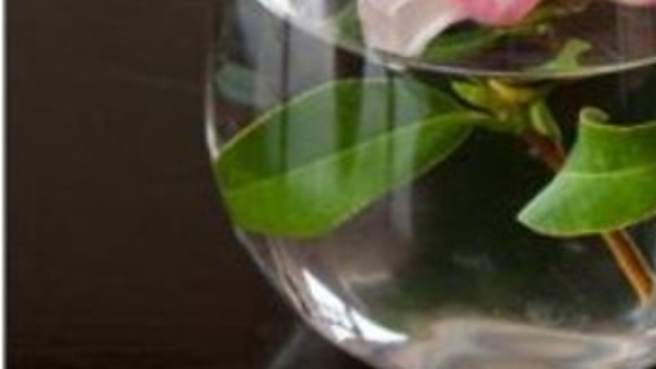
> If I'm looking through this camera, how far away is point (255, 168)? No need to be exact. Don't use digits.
seventy-four centimetres
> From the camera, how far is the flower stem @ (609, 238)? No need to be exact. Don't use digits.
seventy-three centimetres
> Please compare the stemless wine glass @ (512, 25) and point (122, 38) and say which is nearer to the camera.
the stemless wine glass @ (512, 25)
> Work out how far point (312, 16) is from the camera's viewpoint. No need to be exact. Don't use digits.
seventy-three centimetres
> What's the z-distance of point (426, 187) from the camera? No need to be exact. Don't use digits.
seventy-two centimetres
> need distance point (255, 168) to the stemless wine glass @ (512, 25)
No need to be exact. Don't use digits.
five centimetres
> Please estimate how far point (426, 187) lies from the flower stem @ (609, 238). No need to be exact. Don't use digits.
three centimetres
